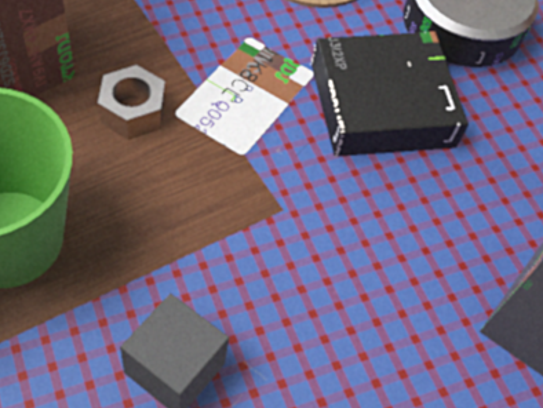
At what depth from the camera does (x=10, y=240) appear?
0.350m

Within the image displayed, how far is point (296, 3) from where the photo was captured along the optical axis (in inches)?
21.78

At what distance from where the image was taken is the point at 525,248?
463 mm

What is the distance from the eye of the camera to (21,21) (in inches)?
16.90

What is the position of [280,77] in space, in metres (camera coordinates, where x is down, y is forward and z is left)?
(-0.084, 0.513, -0.006)

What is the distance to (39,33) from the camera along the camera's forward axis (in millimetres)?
446

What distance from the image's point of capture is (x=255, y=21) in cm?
54.1

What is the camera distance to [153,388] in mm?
372

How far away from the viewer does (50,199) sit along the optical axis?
35.3 cm

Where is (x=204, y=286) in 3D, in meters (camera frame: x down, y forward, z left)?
(0.046, 0.424, 0.038)

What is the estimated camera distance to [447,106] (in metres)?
0.482
